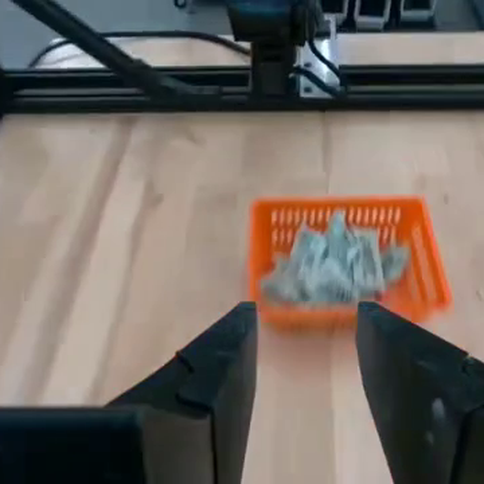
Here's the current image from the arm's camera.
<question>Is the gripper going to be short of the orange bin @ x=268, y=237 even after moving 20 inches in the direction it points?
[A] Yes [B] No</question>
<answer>B</answer>
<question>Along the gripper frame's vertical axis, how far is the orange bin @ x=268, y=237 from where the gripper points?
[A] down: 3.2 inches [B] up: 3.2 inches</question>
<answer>A</answer>
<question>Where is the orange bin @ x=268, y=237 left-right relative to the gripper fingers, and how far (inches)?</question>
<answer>Left: 0.3 inches</answer>
